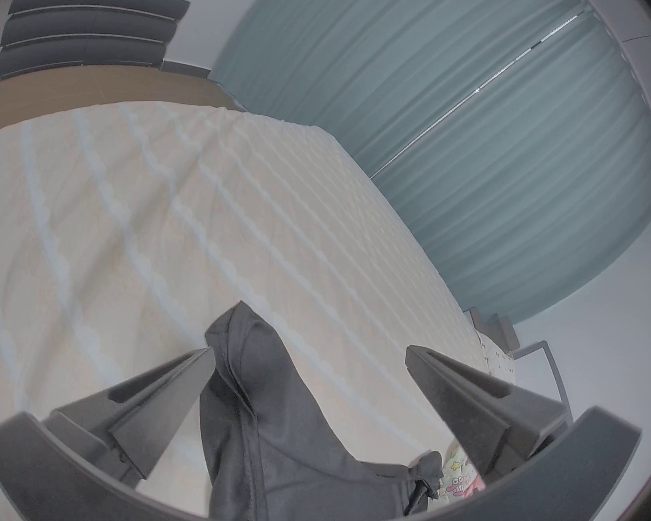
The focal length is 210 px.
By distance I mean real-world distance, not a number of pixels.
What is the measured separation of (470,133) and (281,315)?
142.1cm

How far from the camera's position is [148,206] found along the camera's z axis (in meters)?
0.166

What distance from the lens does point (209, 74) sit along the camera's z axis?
1225mm

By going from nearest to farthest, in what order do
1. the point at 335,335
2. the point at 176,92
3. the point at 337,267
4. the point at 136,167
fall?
the point at 136,167 → the point at 335,335 → the point at 337,267 → the point at 176,92

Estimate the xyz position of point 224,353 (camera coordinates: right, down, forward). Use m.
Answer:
(-0.082, 0.078, 0.151)

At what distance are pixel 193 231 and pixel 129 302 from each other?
10.2 cm

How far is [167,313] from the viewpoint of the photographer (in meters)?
0.145

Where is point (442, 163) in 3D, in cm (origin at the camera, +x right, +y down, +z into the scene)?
(72.8, -58.5, 110.3)

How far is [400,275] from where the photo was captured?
589 mm

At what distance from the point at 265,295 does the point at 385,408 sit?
0.255m

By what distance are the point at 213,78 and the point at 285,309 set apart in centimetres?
212.1

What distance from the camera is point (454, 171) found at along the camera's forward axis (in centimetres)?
109.9

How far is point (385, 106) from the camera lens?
3.429 feet

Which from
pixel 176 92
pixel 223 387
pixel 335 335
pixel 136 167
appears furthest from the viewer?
pixel 176 92

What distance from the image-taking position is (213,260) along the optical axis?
0.665 ft

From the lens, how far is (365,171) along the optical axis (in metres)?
1.285

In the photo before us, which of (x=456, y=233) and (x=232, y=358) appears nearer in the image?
(x=232, y=358)

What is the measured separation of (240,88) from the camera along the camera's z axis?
4.066ft

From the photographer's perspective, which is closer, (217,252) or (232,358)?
(232,358)

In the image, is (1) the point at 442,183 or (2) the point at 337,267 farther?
(1) the point at 442,183

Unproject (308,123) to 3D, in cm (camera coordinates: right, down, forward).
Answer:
(-10.4, -94.1, 124.9)

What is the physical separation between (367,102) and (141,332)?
1461mm

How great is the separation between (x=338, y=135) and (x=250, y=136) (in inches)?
40.86
